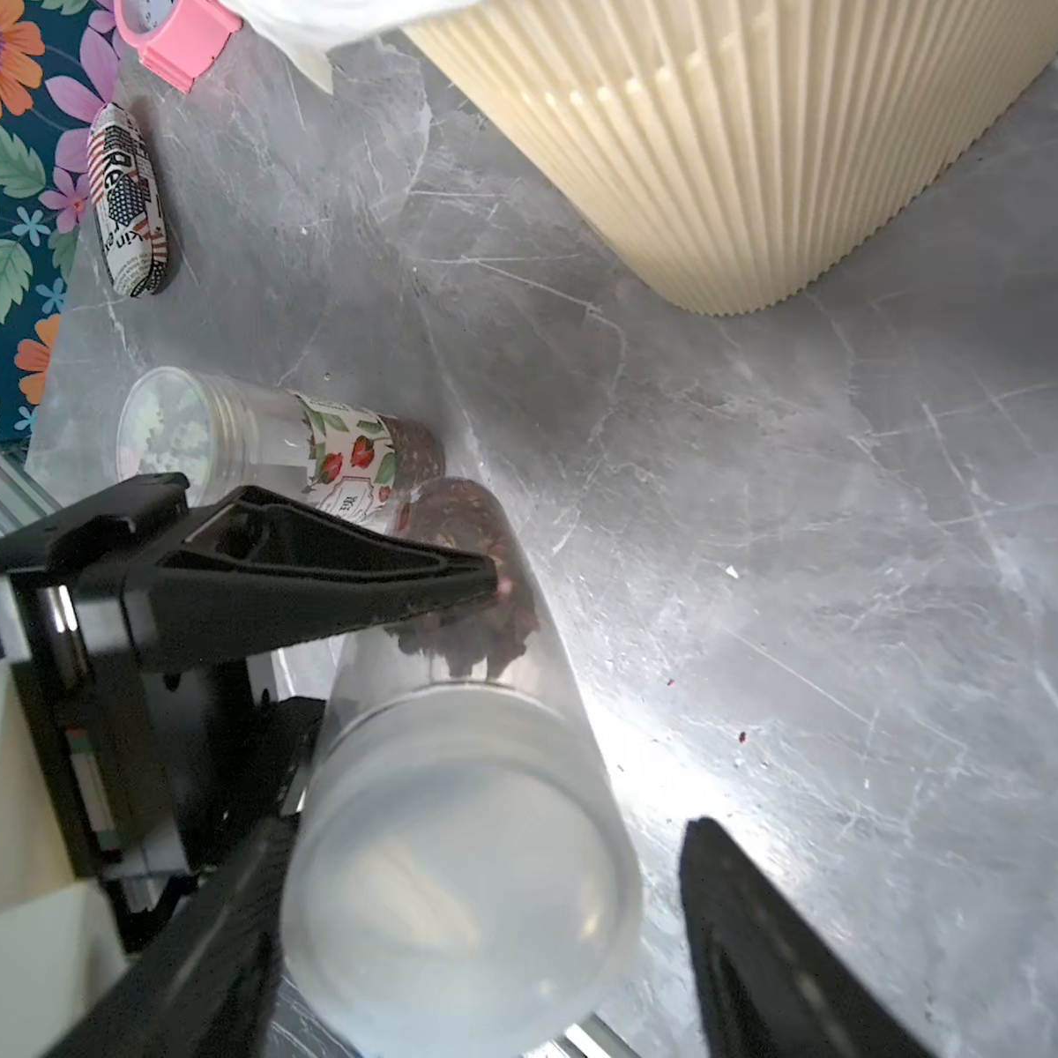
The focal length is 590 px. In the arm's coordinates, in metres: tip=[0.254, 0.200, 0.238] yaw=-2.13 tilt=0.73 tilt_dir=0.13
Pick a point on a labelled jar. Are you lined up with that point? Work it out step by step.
Labelled jar: at (317, 448)
Spot straight below the gripper: (701, 659)
Error right in the image ≈ -0.145 m
Error up in the image ≈ 0.093 m
Image right, in the arm's axes = (cos(yaw), sin(yaw)) = (cos(-2.13), sin(-2.13)) = (-0.531, -0.848)
Image up, in the arm's axes = (-sin(yaw), cos(yaw)) = (0.848, -0.531)
Move = error right × image right + error up × image up = -0.145 × (-0.531, -0.848) + 0.093 × (0.848, -0.531) = (0.156, 0.074) m
Goal = tip + move = (0.254, 0.200) + (0.156, 0.074) = (0.410, 0.274) m
Length of the move = √(0.156² + 0.074²) = 0.173 m
Lined up (within 0.02 m)? 0.173 ≥ 0.02, so no
